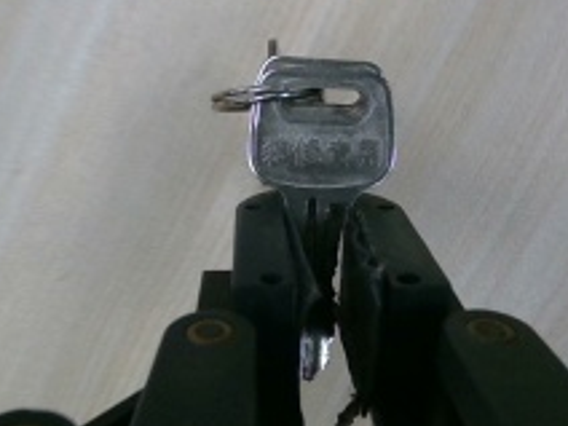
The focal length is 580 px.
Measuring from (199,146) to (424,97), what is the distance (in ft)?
0.195

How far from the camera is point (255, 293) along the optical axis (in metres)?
0.079

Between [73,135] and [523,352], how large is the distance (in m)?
0.121

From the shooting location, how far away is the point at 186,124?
0.150 meters

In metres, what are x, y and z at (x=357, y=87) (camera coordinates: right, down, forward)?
(0.013, -0.022, 0.101)

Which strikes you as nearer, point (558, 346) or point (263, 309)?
point (263, 309)

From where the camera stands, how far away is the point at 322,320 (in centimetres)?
10.0

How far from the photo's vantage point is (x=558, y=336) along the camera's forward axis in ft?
0.532

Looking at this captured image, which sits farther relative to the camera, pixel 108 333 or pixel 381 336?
pixel 108 333

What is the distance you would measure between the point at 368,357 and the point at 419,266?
15 millimetres

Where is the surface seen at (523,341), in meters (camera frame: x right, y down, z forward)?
(0.029, 0.015, 0.071)

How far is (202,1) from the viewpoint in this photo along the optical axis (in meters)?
0.144

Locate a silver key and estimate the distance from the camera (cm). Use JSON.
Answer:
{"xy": [320, 129], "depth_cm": 10.4}

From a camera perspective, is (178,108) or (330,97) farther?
(178,108)

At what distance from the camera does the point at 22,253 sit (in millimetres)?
155

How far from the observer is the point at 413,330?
7.9 cm

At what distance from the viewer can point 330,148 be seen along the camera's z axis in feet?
0.344

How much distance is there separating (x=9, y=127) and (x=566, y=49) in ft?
0.475
